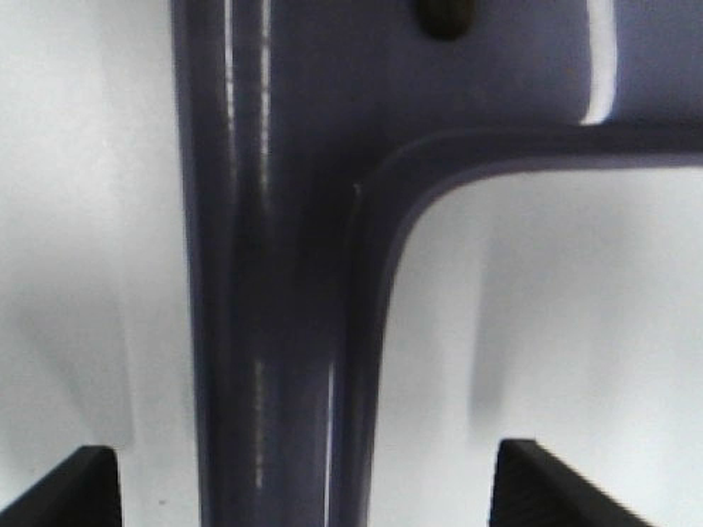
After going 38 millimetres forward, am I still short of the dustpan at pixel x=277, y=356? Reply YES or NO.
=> NO
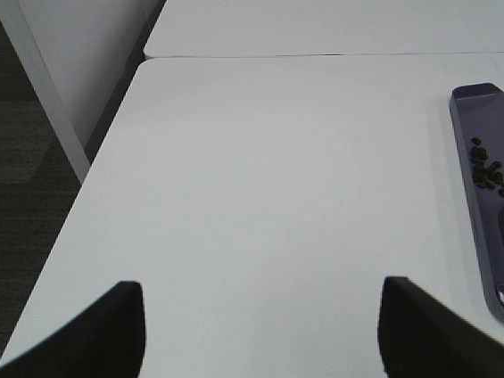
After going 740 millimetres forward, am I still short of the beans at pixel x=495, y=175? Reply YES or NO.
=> NO
